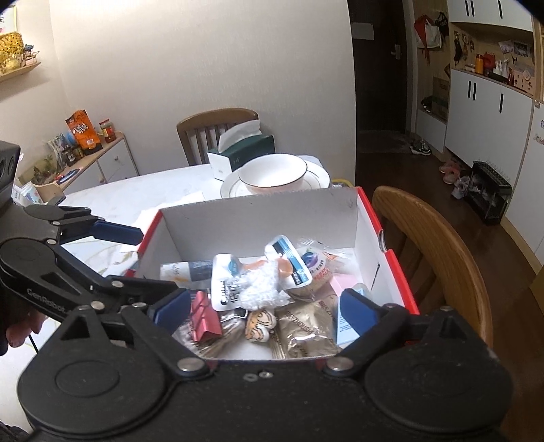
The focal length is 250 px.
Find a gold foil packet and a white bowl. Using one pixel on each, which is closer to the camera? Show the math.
Gold foil packet: at (306, 327), depth: about 24.4 cm
White bowl: at (274, 172), depth: about 44.9 cm
Depths: 24.4 < 44.9
Closer to the camera: gold foil packet
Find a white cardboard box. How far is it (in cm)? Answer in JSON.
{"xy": [340, 218], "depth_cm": 33.8}
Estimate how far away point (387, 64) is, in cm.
212.3
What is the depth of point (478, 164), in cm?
133.2
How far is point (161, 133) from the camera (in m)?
1.253
